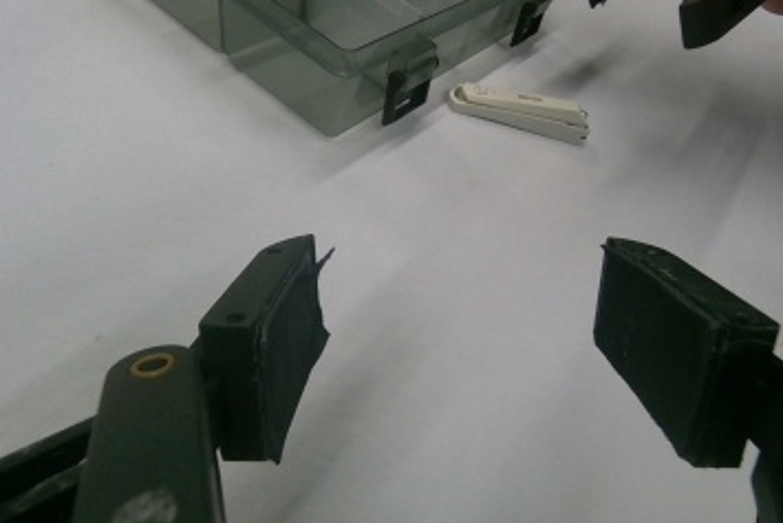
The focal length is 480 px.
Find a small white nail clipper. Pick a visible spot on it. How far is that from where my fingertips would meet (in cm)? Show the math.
Where the fingertips would meet: pixel (453, 273), depth ≈ 11.2 cm
Small white nail clipper: pixel (517, 113), depth ≈ 23.1 cm
Ahead = object depth - fingertip depth = 23.1 - 11.2 = 11.9 cm
Right of the fingertips ≈ 4.2 cm
Down from the fingertips ≈ -7.5 cm
Distance = sqrt(ahead^2 + right^2 + down^2) = sqrt(11.9^2 + 4.2^2 + (-7.5)^2) = 14.7 cm
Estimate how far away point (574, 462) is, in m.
0.151
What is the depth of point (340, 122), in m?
0.191
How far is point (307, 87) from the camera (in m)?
0.185
